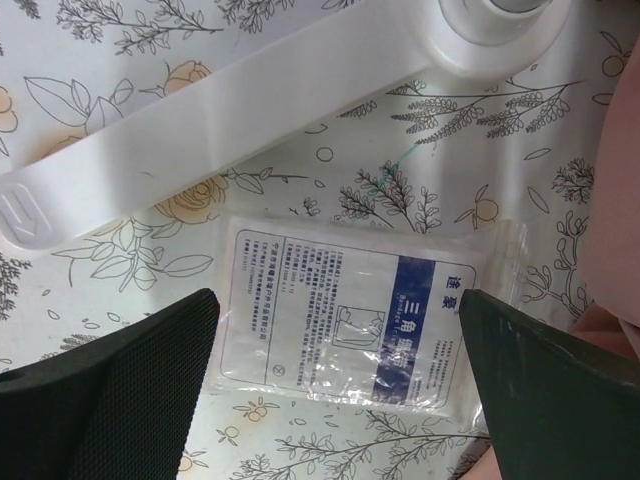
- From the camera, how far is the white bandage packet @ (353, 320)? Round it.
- Roughly 0.16m from the viewpoint.
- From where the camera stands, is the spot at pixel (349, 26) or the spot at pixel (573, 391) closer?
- I'd say the spot at pixel (573, 391).
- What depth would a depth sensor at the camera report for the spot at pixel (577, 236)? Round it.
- Roughly 0.17m.
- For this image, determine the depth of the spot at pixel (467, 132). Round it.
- Looks like 0.17m.
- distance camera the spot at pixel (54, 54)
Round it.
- Approximately 0.17m.
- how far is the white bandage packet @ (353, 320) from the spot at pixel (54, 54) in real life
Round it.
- That's roughly 0.15m.
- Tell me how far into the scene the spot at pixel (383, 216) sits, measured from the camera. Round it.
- Somewhere near 0.17m.
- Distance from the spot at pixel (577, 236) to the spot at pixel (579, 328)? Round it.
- I'd say 0.04m.
